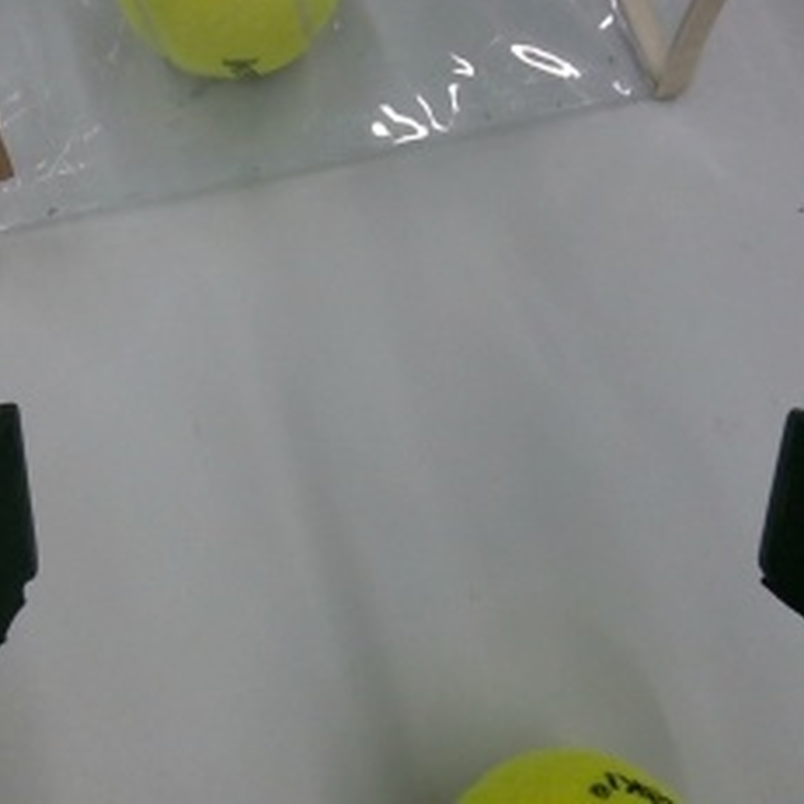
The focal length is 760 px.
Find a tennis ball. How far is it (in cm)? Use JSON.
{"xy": [227, 22], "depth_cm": 20.4}
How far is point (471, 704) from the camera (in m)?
0.207
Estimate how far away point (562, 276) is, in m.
0.243
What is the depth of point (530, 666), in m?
0.211
